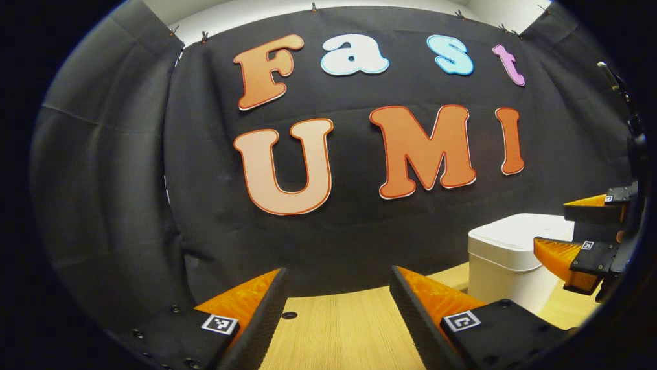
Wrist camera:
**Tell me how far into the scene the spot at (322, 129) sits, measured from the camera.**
Maybe 23.5in.

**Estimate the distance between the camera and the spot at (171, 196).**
The depth is 21.7in.

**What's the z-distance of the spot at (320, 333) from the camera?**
Roughly 15.8in from the viewpoint.

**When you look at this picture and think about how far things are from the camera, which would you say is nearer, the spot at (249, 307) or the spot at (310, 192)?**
It looks like the spot at (249, 307) is nearer.

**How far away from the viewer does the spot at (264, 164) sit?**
It's roughly 23.6in from the lens.

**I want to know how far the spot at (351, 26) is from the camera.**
I'd estimate 23.2in.

